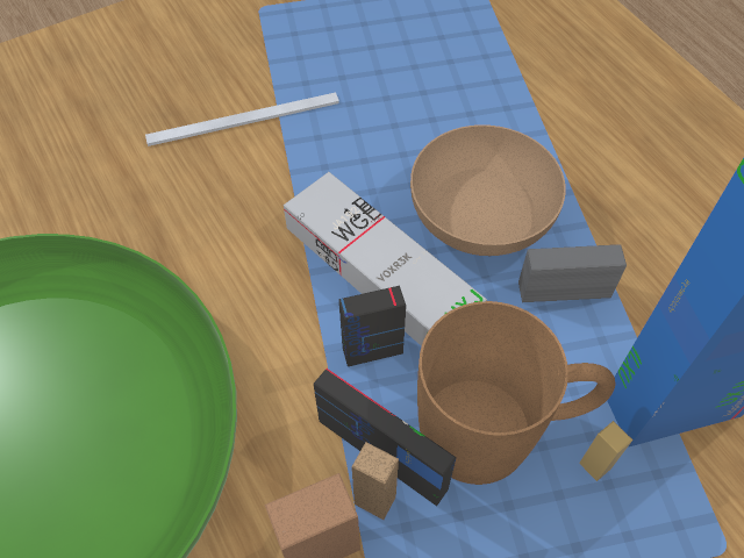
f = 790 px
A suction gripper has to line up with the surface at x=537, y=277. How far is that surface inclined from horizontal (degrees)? Roughly 90 degrees.
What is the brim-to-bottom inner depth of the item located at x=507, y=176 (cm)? Roughly 3.1 centimetres.
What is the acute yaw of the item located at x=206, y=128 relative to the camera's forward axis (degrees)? Roughly 73 degrees.
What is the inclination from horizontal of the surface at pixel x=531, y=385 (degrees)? Roughly 86 degrees.
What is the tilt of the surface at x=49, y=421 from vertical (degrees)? Roughly 90 degrees.
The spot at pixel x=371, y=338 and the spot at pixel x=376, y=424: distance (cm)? Roughly 7.3 centimetres.
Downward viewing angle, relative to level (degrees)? Roughly 57 degrees.
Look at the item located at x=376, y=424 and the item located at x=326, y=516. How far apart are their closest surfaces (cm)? Roughly 3.5 centimetres.
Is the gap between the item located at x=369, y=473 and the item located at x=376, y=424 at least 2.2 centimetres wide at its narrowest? No.
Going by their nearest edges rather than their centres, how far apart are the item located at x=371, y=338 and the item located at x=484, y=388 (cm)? Roughly 3.1 centimetres.
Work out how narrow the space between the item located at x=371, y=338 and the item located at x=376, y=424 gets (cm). Roughly 3.0 centimetres.
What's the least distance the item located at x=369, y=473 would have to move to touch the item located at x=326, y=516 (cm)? Roughly 0.7 centimetres.
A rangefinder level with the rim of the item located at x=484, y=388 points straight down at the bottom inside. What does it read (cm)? Roughly 9.1 centimetres.
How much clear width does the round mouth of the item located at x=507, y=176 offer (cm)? Roughly 10.7 centimetres.
